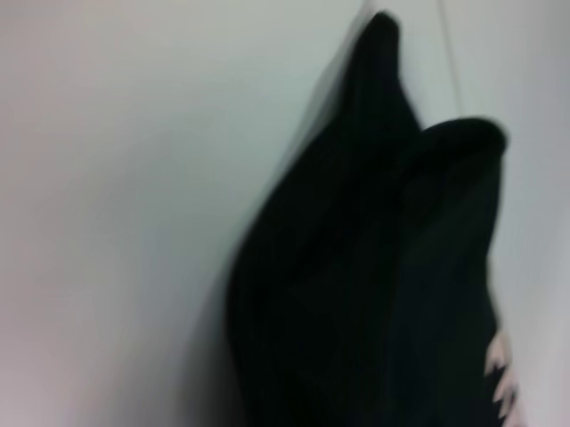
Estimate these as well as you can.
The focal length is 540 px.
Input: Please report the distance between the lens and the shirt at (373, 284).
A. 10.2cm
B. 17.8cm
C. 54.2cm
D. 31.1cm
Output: B. 17.8cm
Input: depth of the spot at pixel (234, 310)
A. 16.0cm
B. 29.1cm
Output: A. 16.0cm
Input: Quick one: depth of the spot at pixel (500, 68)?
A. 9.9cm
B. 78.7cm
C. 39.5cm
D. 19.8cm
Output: C. 39.5cm
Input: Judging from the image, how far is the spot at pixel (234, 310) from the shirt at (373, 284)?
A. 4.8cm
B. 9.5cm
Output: A. 4.8cm
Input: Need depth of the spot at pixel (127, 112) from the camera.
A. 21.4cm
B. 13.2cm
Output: B. 13.2cm
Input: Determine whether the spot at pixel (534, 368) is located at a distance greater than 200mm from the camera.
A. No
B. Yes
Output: B. Yes
